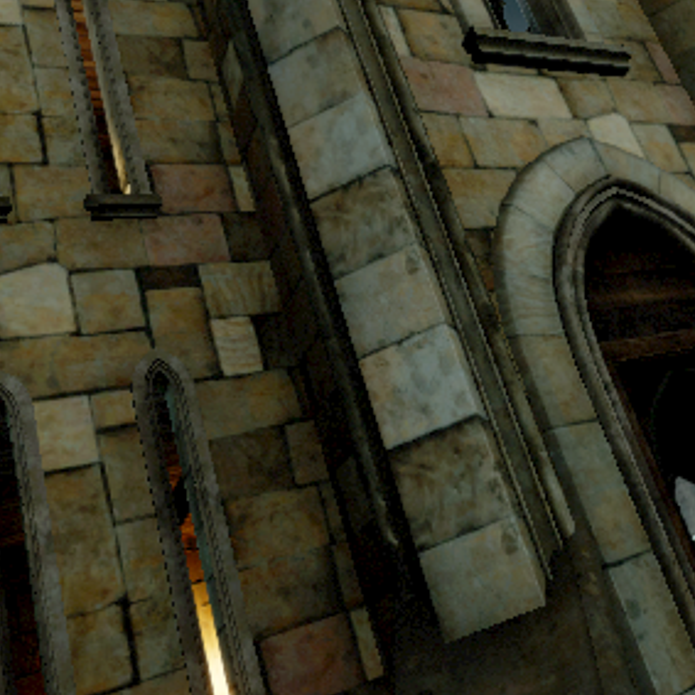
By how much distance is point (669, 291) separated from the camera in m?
5.13

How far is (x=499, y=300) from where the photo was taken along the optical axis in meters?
4.48

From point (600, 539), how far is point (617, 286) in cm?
182

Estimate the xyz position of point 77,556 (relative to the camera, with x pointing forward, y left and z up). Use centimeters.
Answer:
(503, 150, -119)

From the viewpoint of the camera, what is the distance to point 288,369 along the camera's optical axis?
5.96 m

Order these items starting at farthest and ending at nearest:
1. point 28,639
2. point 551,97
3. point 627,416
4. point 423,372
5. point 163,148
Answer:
1. point 28,639
2. point 163,148
3. point 551,97
4. point 627,416
5. point 423,372

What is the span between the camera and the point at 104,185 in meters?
6.16

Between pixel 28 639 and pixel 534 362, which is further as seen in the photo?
pixel 28 639

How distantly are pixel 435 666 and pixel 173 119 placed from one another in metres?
4.90

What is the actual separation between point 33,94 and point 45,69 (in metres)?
0.27

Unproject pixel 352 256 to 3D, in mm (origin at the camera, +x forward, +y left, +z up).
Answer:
(3970, -49, 460)

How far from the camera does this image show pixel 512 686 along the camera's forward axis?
3030 millimetres

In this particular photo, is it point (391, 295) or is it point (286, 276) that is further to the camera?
point (286, 276)

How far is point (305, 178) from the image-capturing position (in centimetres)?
420

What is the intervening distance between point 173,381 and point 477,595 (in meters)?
3.00

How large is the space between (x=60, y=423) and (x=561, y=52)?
4.25 meters

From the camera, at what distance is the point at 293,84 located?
4.37 m

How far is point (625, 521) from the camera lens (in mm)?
4015

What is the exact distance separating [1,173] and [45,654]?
320 cm

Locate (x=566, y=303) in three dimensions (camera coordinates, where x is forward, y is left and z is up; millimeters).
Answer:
(4498, -1305, 266)

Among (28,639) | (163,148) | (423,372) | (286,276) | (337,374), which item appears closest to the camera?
(423,372)

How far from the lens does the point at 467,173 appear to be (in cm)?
487

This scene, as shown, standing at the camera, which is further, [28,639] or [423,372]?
[28,639]
